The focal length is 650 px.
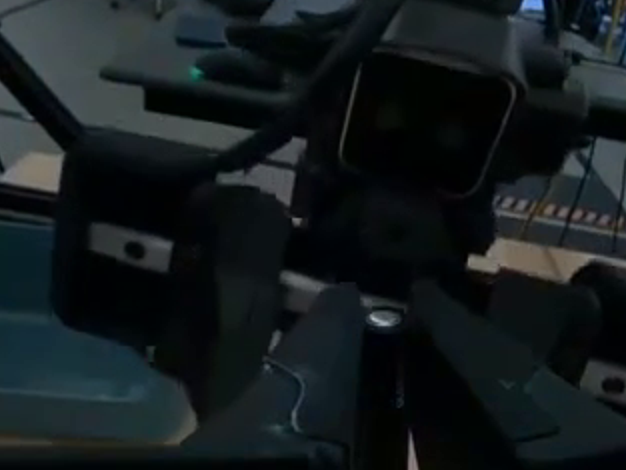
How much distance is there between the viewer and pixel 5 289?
49.9 centimetres

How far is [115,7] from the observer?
4283mm

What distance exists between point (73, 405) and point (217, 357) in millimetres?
294

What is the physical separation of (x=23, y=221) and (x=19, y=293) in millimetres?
144

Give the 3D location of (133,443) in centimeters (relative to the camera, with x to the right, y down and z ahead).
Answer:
(-11.7, 13.4, 42.9)

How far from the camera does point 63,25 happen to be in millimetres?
3833

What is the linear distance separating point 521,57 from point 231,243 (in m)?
0.099

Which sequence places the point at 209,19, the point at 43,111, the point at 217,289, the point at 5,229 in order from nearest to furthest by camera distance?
1. the point at 217,289
2. the point at 5,229
3. the point at 43,111
4. the point at 209,19

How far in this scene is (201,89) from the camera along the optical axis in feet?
2.799

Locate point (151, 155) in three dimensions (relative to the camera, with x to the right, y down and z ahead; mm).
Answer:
(-44, -22, 177)

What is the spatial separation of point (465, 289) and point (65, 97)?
3046 mm

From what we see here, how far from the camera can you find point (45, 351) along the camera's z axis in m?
0.486

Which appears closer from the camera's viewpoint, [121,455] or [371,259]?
[121,455]

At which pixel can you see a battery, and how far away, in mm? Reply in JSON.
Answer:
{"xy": [377, 433], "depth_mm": 97}

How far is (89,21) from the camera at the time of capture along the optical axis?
3.944 m

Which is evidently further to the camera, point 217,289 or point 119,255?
point 119,255

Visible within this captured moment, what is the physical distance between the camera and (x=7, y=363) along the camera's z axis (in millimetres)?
472

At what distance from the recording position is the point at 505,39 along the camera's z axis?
0.602 feet
